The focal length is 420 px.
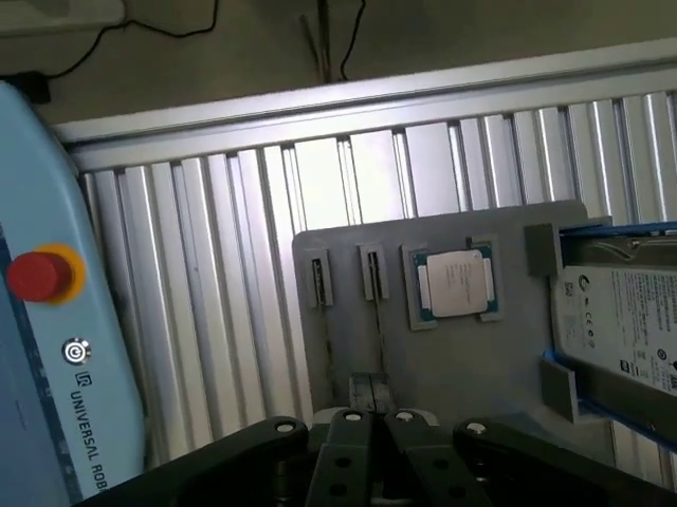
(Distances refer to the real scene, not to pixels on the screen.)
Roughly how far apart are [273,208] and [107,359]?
143 mm

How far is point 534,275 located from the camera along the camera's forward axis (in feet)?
0.945

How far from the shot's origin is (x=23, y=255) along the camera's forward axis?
23.1 centimetres

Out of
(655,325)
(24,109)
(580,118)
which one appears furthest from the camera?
(580,118)

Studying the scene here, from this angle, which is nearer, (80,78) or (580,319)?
(580,319)

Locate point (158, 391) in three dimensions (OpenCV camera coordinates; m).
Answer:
(-0.127, 0.094, 0.292)

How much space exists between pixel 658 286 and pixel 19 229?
34.5 centimetres

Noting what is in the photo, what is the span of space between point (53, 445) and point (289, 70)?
1.073 m

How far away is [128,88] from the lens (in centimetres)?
113.0

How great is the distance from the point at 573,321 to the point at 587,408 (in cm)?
5.5

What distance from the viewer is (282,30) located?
1132 millimetres

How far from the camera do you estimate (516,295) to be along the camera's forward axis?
0.289 m

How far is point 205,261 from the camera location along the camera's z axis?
0.294 metres

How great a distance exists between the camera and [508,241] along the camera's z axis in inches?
11.38

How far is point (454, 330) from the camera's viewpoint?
289 mm

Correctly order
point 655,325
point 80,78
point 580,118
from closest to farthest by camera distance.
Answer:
1. point 655,325
2. point 580,118
3. point 80,78

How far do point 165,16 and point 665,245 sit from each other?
131.7 centimetres

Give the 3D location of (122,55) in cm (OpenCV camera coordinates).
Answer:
(-59.3, -55.9, 113.3)

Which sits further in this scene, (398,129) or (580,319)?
(398,129)

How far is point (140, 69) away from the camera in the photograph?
113.2 centimetres

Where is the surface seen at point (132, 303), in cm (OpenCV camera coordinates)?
(-14.5, 3.2, 29.2)

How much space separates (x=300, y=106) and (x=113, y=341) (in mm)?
198

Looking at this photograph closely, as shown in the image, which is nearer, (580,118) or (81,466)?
(81,466)
